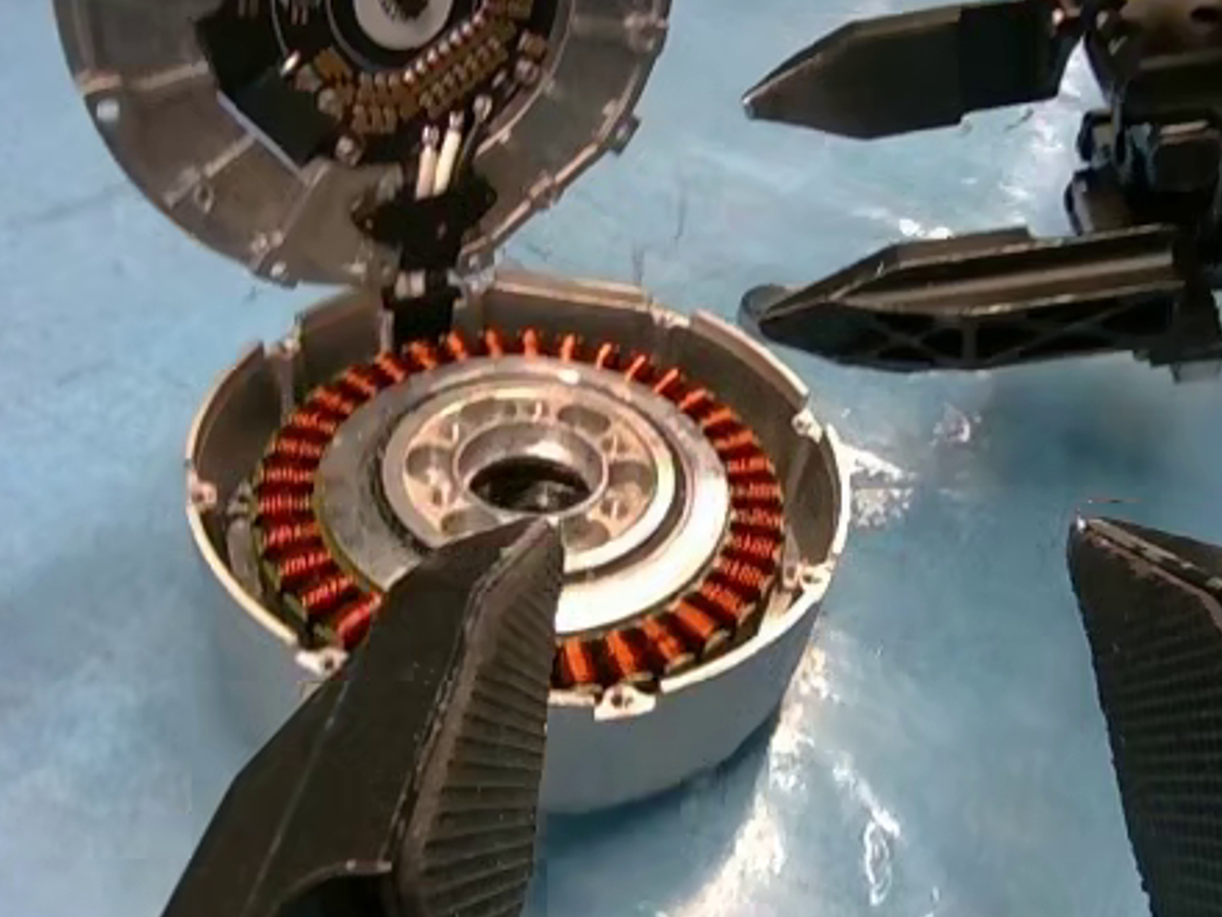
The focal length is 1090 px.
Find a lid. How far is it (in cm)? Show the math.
Pixel: (340, 12)
Endpoints: (62, 38), (662, 38)
Span in pixels = 662 - 62 = 600 px
True span ~ 8.7 cm
Distance from the camera = focal length * true span / span in pixels = 1090 * 8.7 / 600 = 15.8 cm
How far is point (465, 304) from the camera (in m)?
0.19
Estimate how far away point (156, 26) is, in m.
0.13
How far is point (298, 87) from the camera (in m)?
0.15
